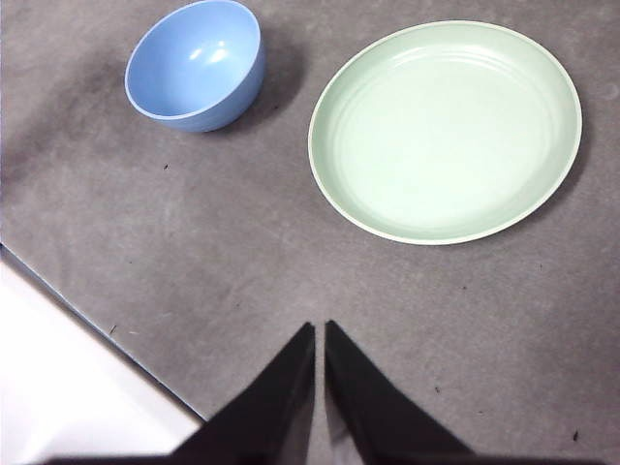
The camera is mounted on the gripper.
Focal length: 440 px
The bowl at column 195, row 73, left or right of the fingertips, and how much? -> Left by 0.126 m
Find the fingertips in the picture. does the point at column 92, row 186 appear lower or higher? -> Higher
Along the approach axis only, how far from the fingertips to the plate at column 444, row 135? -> 0.250 m
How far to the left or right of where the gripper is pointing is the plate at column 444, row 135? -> Right by 0.101 m
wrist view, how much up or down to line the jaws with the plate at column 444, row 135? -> Up by 0.017 m
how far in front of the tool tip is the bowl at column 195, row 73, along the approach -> 0.375 m
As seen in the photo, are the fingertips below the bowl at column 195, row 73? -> Yes
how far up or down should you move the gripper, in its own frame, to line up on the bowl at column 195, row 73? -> Up by 0.061 m
